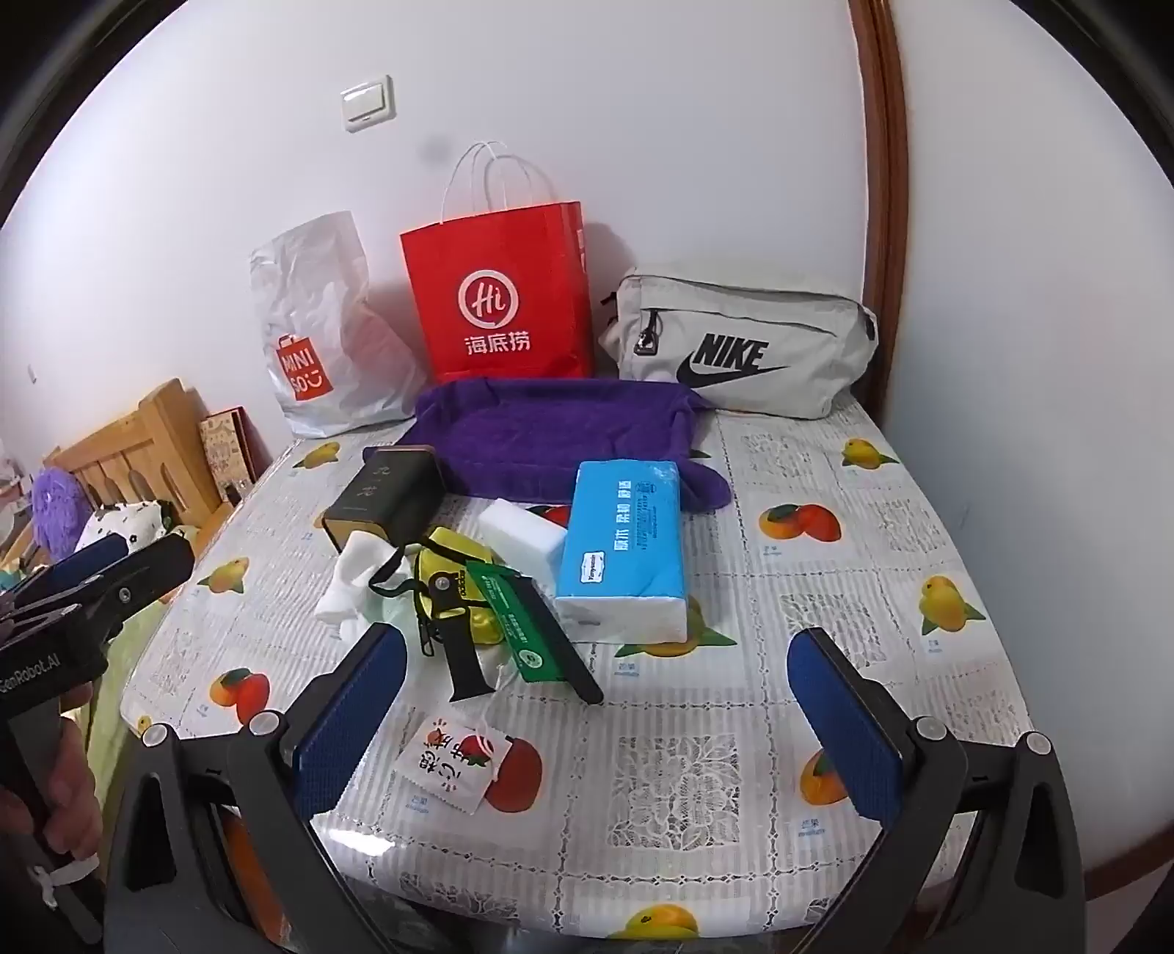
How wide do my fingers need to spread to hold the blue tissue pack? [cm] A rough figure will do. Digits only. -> 8
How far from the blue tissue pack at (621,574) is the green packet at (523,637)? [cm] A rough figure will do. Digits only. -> 8
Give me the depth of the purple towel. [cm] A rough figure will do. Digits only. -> 55
